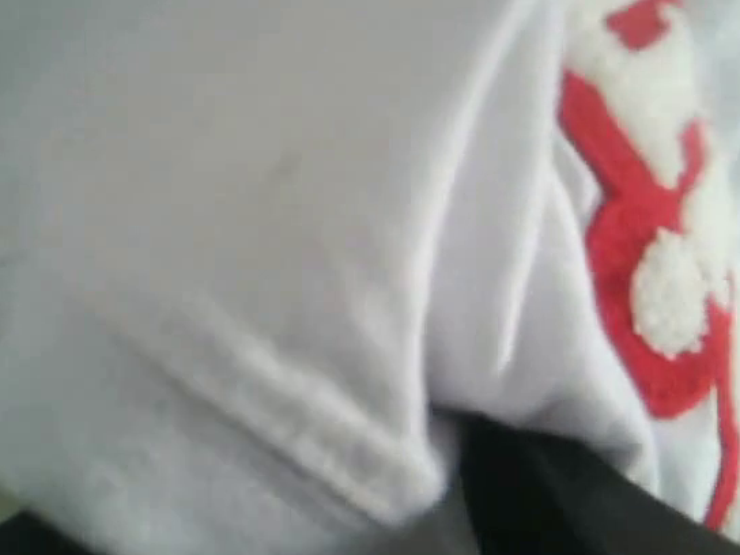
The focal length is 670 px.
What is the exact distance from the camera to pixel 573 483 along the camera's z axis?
8.2cm

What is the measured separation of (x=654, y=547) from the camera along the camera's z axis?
69 millimetres

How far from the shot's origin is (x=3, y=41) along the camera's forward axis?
0.103 meters

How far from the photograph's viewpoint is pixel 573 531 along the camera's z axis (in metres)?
0.074

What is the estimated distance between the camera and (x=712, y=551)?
6.9 centimetres

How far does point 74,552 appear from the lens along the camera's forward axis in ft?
0.213

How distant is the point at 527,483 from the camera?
89 millimetres

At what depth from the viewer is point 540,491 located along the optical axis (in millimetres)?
84
